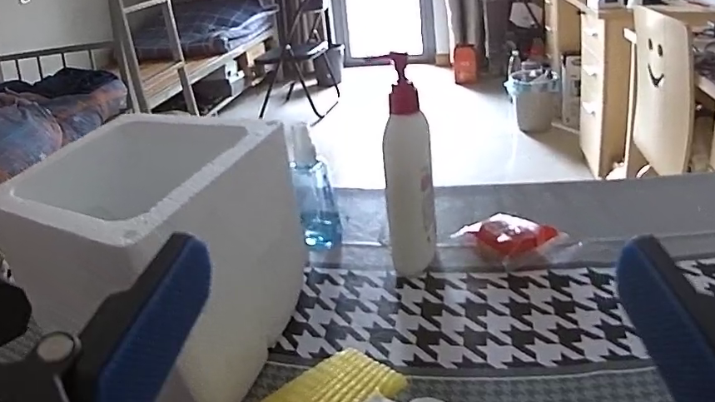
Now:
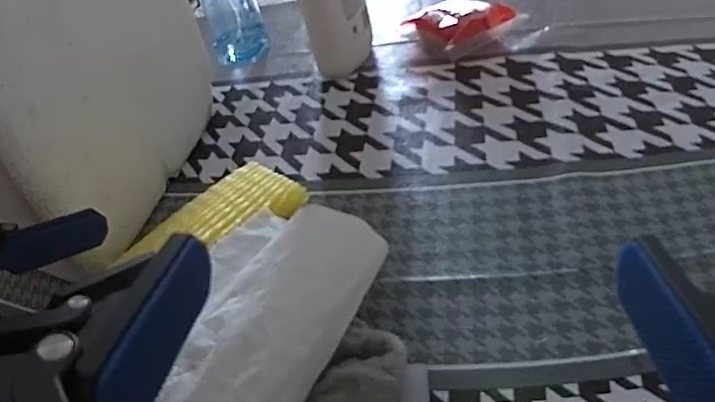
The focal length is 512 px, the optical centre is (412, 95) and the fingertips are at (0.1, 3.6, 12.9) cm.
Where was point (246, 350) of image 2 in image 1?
out of view
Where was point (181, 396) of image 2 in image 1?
out of view
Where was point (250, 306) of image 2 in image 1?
out of view
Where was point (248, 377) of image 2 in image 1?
out of view
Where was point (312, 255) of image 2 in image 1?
out of view
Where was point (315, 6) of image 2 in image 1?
[403, 221]
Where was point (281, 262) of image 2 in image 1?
out of view
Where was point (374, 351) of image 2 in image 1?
out of view
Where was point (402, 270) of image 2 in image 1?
out of view
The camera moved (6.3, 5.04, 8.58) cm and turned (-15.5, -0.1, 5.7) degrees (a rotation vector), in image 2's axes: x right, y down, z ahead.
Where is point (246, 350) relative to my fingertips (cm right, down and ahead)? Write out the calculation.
Same point in image 1: out of view, so can't triangulate
Estimated depth ~ 14.8 cm
Right of the camera ~ -5.5 cm
Down from the camera ~ 8.5 cm
From the fingertips = (right, down, depth) - fingertips = (-5.5, 8.5, 14.8) - (0.1, 3.6, 12.9) = (-5.6, 4.9, 1.9) cm
Would closing now pinch that exact spot? no
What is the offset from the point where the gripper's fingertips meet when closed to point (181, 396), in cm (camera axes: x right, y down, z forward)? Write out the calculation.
Same point in image 1: out of view, so can't triangulate
Estimated depth ~ 13.3 cm
Right of the camera ~ -7.5 cm
Down from the camera ~ 9.8 cm
From the fingertips = (right, down, depth) - fingertips = (-7.5, 9.8, 13.3) - (0.1, 3.6, 12.9) = (-7.6, 6.2, 0.4) cm
Would closing now pinch that exact spot? no
